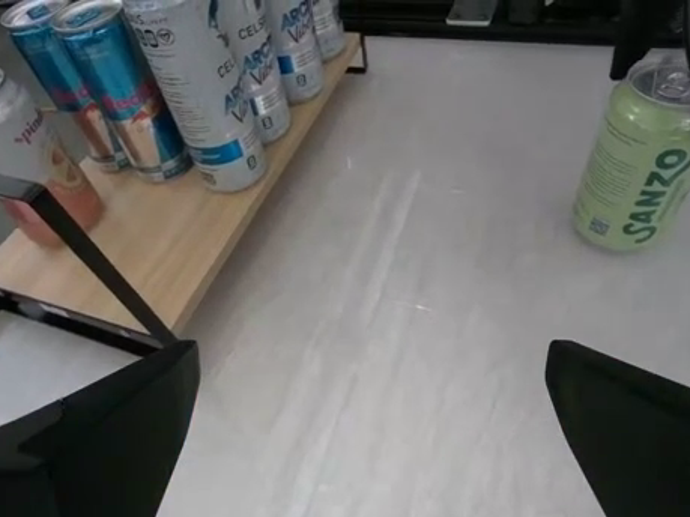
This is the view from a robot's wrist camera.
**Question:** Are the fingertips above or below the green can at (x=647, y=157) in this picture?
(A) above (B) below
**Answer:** B

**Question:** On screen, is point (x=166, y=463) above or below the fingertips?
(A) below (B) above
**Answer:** A

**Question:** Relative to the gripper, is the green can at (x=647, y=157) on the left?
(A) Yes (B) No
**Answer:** B

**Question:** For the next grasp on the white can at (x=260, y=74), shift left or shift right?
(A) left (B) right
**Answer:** A

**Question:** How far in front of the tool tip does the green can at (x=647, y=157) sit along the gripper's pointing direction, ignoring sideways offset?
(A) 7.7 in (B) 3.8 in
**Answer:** A

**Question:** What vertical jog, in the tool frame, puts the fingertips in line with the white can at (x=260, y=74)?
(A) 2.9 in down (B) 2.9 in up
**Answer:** B

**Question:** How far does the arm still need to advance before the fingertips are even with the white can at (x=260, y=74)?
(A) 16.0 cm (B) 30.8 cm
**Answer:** B

